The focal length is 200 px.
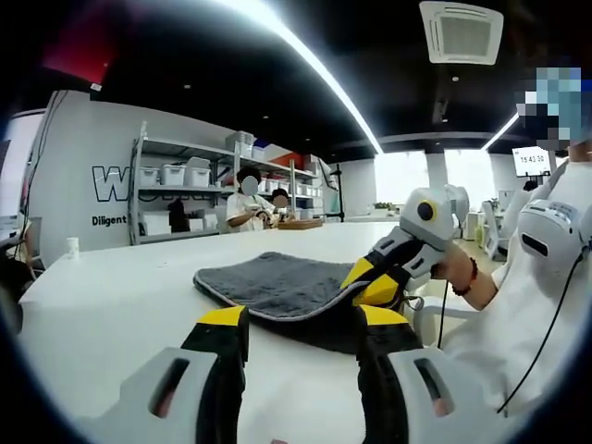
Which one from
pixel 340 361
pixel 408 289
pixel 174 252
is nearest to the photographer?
pixel 340 361

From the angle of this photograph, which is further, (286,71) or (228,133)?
(228,133)

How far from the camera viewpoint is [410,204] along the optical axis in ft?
0.729

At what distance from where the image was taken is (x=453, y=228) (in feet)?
0.603

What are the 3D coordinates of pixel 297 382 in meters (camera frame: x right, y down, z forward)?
(-0.002, 0.123, 0.113)

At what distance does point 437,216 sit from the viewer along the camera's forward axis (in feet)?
0.637

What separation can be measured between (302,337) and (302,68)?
2890 millimetres

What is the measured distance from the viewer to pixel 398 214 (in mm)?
3252

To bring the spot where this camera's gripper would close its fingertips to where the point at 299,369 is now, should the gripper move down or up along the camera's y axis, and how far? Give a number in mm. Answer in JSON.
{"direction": "down", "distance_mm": 72}

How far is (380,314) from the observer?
0.307 ft

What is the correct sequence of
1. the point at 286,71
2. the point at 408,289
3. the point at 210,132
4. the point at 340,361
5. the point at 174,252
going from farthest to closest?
the point at 210,132 → the point at 286,71 → the point at 174,252 → the point at 408,289 → the point at 340,361

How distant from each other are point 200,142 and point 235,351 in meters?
3.436

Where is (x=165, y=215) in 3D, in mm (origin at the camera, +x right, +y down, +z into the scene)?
(-1705, -78, 2053)

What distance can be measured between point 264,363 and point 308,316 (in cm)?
7.1

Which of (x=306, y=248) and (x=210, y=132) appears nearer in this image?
(x=306, y=248)

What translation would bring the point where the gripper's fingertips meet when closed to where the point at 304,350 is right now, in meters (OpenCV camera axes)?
(0.007, 0.070, 0.031)

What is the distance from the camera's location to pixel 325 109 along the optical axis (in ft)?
10.557

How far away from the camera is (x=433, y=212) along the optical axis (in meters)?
0.198

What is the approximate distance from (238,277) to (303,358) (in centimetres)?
23.5

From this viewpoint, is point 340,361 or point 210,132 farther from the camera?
point 210,132

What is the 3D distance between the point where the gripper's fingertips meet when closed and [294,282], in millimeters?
203

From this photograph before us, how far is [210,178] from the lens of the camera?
3.015 m

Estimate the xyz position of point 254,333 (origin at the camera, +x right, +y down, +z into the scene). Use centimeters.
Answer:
(-4.9, 12.0, 18.3)

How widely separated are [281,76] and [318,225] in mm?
2149

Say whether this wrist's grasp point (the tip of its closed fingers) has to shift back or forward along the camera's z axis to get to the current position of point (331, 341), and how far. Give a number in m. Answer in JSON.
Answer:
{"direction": "forward", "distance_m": 0.040}

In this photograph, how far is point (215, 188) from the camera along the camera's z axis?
2489 mm

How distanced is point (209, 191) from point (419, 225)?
2622mm
